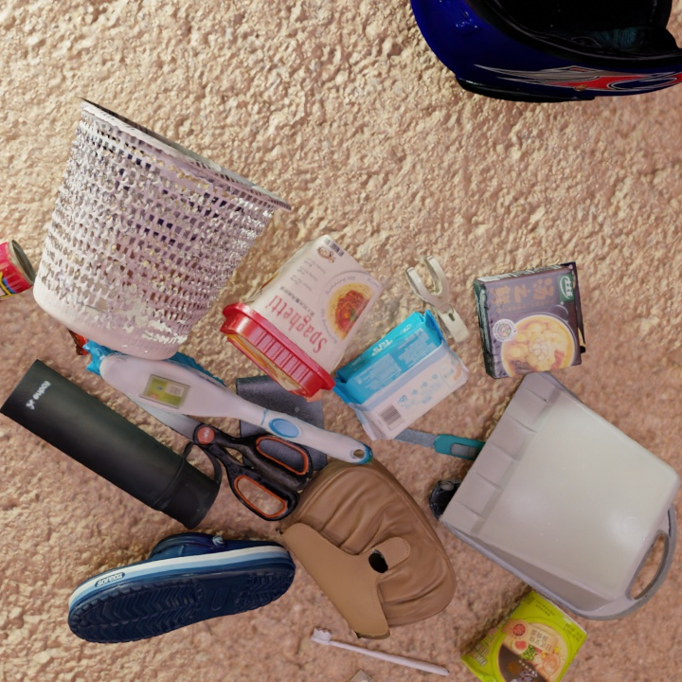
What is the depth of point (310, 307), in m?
0.758
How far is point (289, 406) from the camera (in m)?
0.975
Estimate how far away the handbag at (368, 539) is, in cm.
97.8
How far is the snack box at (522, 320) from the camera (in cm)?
98.8
